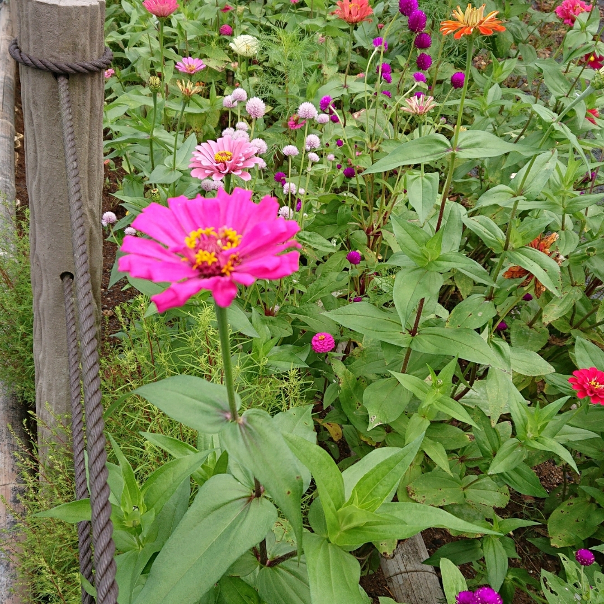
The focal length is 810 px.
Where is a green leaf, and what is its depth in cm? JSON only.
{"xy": [267, 461], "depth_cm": 38.9}
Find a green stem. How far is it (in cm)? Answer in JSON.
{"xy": [226, 359], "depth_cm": 38.2}
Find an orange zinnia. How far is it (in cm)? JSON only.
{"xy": [523, 272], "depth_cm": 72.5}
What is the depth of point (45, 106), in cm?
67.4
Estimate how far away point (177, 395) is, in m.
0.411
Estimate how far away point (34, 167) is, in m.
0.710
